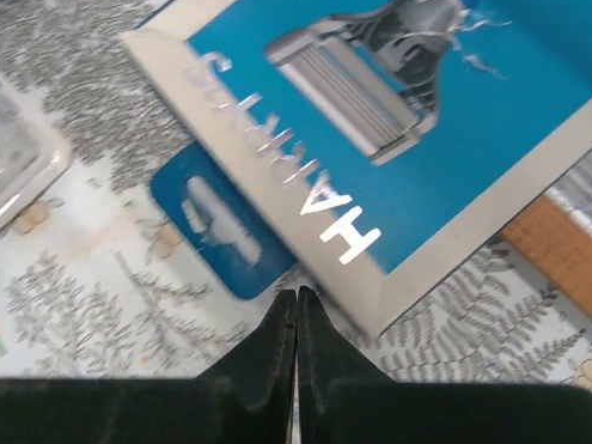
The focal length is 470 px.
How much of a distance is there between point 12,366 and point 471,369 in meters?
0.19

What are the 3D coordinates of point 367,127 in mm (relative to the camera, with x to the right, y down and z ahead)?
(20, -27, 135)

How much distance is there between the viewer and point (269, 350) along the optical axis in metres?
0.09

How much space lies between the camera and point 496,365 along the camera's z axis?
183 millimetres

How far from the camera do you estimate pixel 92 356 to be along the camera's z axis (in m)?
0.20

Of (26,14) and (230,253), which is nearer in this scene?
(230,253)

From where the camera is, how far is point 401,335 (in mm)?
187

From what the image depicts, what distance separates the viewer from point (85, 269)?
199mm

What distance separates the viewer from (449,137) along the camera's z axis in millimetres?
133

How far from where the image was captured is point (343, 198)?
131mm

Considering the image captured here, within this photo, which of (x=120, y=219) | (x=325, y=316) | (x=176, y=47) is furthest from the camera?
(x=120, y=219)

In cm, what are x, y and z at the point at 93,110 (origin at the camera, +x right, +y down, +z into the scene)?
(-8.8, -4.8, 20.6)

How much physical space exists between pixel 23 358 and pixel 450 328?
0.18m

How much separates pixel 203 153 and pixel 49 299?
107 mm

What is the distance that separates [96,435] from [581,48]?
155 mm

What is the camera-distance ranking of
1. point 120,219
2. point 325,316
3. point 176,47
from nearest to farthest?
point 325,316, point 176,47, point 120,219

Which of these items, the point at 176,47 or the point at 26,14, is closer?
the point at 176,47

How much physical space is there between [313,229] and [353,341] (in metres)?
0.08

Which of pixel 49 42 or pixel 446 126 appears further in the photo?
pixel 49 42

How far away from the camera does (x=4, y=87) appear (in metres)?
0.21

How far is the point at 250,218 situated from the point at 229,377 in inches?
2.82

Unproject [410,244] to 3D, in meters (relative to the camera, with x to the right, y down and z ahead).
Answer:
(0.031, 0.006, 0.128)

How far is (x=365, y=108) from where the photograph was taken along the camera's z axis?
135mm
